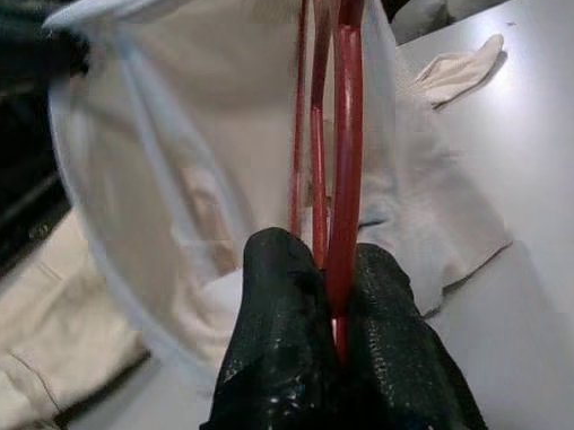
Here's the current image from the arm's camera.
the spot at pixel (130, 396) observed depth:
290 mm.
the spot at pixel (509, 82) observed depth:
389 mm.
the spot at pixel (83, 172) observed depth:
181 mm.
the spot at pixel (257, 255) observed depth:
79 mm.
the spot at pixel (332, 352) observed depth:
62 mm.
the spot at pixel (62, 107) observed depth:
172 mm.
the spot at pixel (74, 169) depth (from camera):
179 mm.
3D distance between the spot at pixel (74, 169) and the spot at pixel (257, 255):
129 mm.
